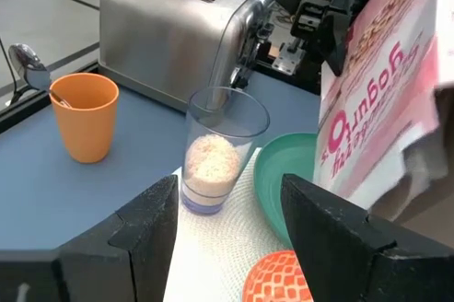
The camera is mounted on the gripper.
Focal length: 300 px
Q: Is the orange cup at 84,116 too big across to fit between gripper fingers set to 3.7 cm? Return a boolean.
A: true
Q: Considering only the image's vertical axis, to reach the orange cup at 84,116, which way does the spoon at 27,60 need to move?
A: down
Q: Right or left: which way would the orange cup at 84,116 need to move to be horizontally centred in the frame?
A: right
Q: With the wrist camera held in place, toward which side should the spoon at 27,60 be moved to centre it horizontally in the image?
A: right
